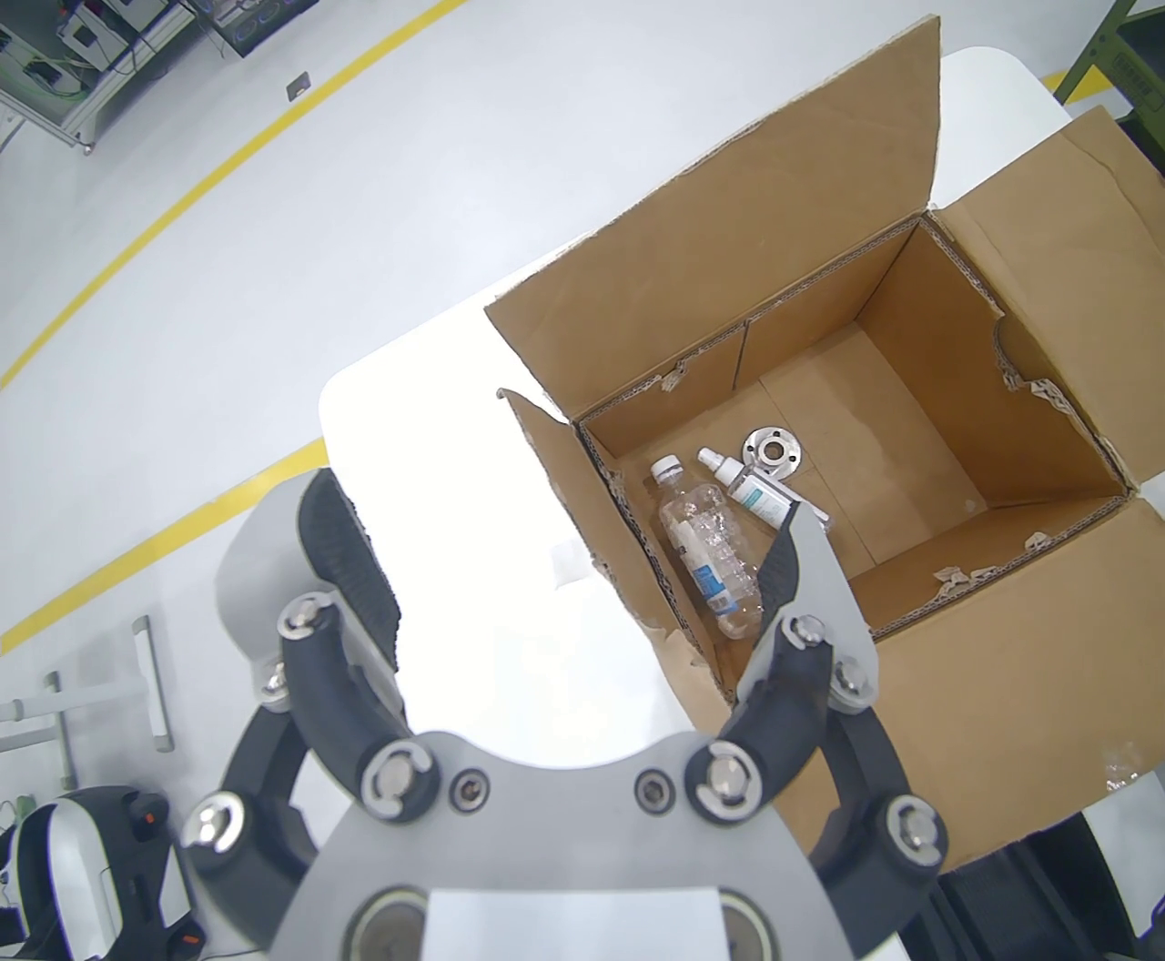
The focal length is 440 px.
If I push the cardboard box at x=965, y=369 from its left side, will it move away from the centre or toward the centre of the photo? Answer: away from the centre
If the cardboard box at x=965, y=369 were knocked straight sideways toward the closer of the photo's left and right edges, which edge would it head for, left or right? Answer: right
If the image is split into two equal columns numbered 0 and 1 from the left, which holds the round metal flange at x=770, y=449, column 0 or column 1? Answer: column 1
